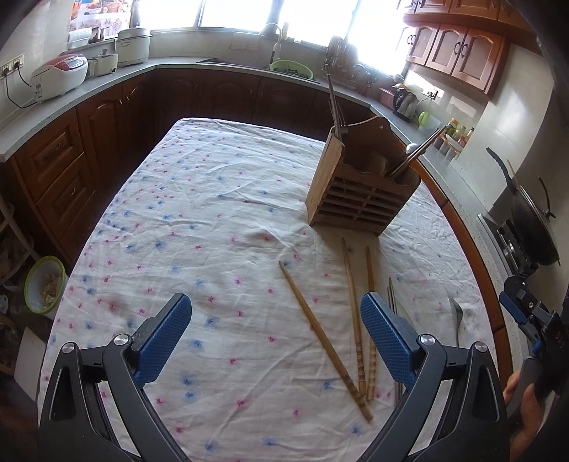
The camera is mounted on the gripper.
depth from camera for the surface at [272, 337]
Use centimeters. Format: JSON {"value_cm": 21.8}
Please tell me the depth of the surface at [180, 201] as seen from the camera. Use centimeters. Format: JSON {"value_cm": 31.2}
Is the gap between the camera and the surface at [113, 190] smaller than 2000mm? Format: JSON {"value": true}
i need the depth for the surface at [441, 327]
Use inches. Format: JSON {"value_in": 10.4}
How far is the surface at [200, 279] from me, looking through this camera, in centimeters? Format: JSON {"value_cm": 24.1}
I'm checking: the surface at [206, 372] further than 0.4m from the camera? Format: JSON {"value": false}
